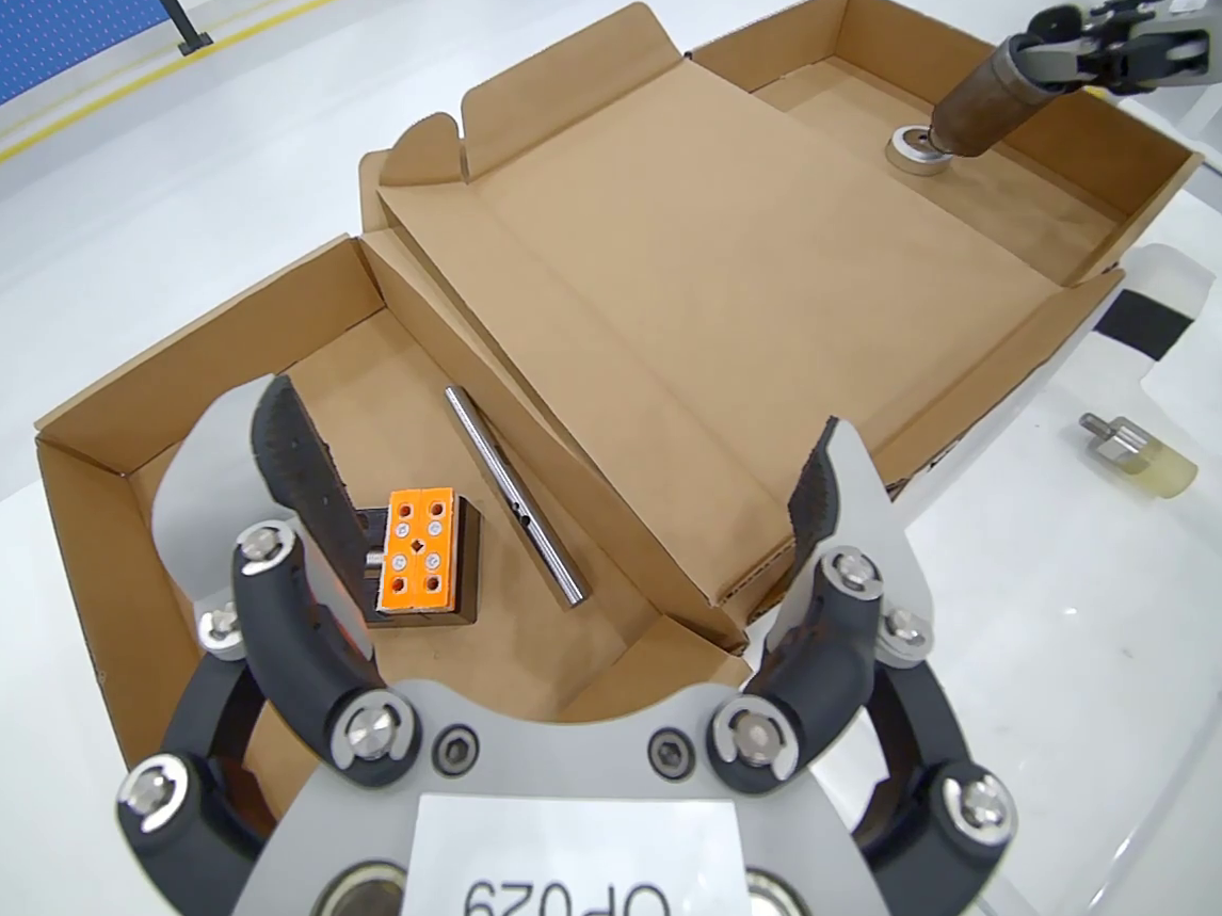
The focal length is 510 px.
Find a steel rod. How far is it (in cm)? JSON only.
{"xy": [518, 495], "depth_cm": 28.6}
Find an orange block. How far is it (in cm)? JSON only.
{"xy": [417, 551], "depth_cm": 23.7}
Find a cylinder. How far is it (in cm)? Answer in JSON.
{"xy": [982, 101], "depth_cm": 33.3}
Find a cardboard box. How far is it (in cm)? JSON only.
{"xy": [706, 247], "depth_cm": 30.6}
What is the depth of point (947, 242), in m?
0.287
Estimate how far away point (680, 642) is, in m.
0.220
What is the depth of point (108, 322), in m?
1.360
